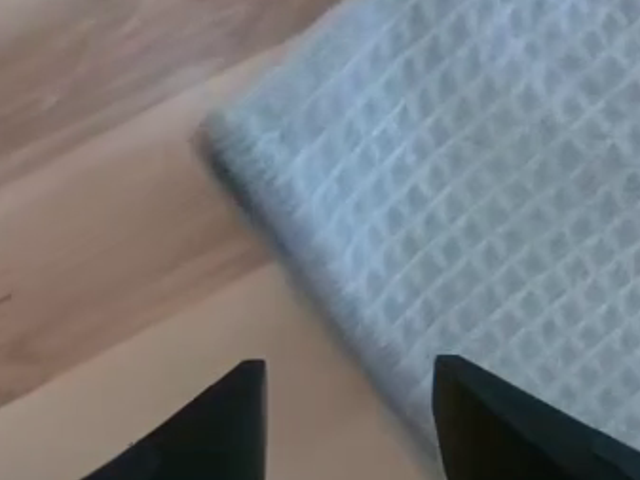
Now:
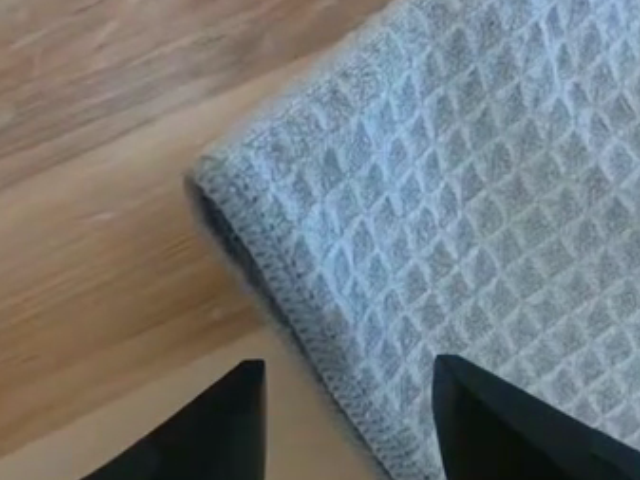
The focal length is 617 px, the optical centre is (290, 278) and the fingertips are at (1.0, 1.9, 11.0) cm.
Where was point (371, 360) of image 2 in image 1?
[360, 282]
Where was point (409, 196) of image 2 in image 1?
[384, 145]
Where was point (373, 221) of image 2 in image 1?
[353, 166]
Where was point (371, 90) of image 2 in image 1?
[344, 56]
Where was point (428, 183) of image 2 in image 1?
[401, 133]
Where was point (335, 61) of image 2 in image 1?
[313, 35]
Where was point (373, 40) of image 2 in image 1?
[344, 16]
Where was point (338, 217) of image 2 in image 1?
[322, 163]
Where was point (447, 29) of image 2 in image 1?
[408, 1]
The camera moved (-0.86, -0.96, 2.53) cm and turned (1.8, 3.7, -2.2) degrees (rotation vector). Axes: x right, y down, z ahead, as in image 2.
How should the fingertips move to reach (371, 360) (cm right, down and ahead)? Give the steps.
Match in image 1: (360, 282)
Lens distortion: small
With the camera's turn undone = (360, 282) rotated by (-1.8, -3.7, 2.2) degrees = (319, 303)
Parallax in y = 303 − 360 = -57 px
Pixels from centre = 303 − 278 = 25 px
Depth = (focal length × move down − pixels from centre × move ahead) / parallax = (617 × (-0.96) − 25 × 2.53) / (-57) = (-592.32 − 63.25) / (-57) = -655.57 / (-57) = 11.5 cm
Right of the camera = (x − centre x) × depth / focal length = (371 − 290) × 11.5 / 617 = 1.5 cm
Down from the camera = (y − centre y) × depth / focal length = (360 − 278) × 11.5 / 617 = 1.5 cm
From the fingertips = (right, down, depth) − fingertips = (1.5, 1.5, 11.5) − (1.0, 1.9, 11.0) = (0.5, -0.4, 0.5) cm
If I closed now, would that point be between the fingertips? maybe
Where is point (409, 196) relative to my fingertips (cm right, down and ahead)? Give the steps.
Match in image 1: (384, 145)
Lens distortion: small
With the camera's turn undone = (384, 145) rotated by (-1.8, -3.7, 2.2) degrees = (348, 169)
Parallax in x = 348 − 409 = -61 px
Pixels from centre = 348 − 290 = 58 px
Depth = (focal length × move right − pixels from centre × move ahead) / parallax = (617 × (-0.86) − 58 × 2.53) / (-61) = (-530.62 − 146.74) / (-61) = -677.36 / (-61) = 11.1 cm
Right of the camera = (x − centre x) × depth / focal length = (409 − 290) × 11.1 / 617 = 2.1 cm
Down from the camera = (y − centre y) × depth / focal length = (196 − 278) × 11.1 / 617 = -1.5 cm
From the fingertips = (right, down, depth) − fingertips = (2.1, -1.5, 11.1) − (1.0, 1.9, 11.0) = (1.1, -3.4, 0.1) cm
If I closed now, would that point be between the fingertips? no
